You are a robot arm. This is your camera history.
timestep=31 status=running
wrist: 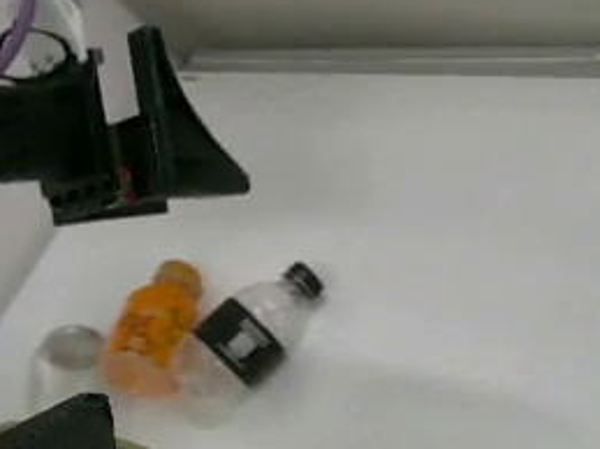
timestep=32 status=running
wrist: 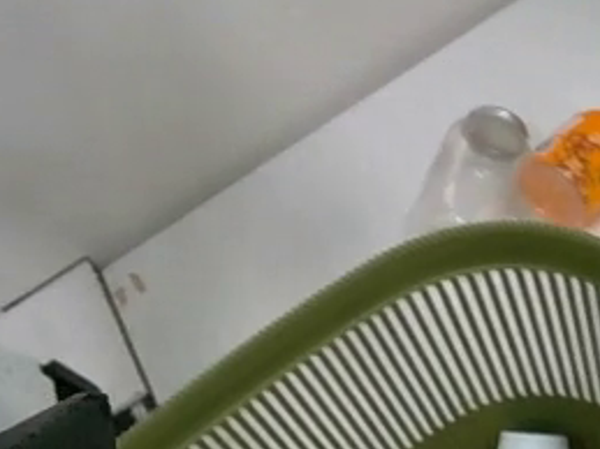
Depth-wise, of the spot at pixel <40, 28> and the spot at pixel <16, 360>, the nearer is the spot at pixel <16, 360>.
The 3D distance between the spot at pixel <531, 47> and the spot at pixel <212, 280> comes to 0.36 meters.
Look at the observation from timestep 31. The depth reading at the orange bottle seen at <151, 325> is 0.76 meters.
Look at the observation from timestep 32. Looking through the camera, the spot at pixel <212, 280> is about 0.81 meters away.
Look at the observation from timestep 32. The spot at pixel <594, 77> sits 0.77 meters from the camera.
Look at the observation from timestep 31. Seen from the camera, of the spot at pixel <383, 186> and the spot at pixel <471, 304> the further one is the spot at pixel <383, 186>.
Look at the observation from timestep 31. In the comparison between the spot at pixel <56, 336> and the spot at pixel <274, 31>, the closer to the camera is the spot at pixel <56, 336>.
